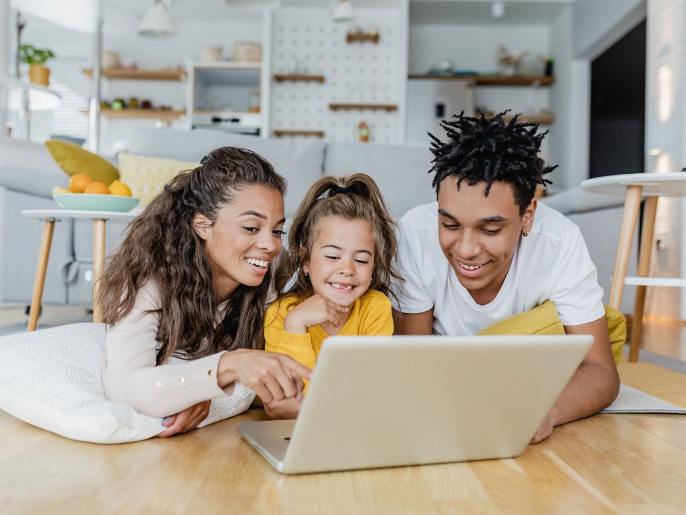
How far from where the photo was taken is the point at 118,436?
3.63ft

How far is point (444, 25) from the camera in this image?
6.60 meters

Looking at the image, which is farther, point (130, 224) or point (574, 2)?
point (574, 2)

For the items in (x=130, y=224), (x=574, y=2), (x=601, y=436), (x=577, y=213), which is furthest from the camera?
(x=574, y=2)

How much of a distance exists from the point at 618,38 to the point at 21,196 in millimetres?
4638

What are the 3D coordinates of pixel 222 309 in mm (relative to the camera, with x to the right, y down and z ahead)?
(-266, 114, 1496)

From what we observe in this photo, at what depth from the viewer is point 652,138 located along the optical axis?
174 inches

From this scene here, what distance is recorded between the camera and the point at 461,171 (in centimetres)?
134

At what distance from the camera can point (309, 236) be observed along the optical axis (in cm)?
150

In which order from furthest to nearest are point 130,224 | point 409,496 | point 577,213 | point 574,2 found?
point 574,2 > point 577,213 > point 130,224 > point 409,496

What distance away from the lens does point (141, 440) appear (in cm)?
114

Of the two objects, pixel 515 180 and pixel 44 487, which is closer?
pixel 44 487

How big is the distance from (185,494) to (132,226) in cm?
74

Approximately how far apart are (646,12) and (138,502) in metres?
5.03

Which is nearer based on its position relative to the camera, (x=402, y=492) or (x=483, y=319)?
(x=402, y=492)

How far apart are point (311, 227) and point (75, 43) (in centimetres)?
697

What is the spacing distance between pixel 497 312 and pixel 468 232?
310 millimetres

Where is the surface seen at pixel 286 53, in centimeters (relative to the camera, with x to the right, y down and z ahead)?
(-52, -190, 633)

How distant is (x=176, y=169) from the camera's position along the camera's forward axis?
298 cm

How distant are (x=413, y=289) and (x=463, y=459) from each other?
58cm

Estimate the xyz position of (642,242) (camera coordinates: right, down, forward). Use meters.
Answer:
(1.05, -0.05, 2.40)

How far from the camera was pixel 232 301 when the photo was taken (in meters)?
1.52

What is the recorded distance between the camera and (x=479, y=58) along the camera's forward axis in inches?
260
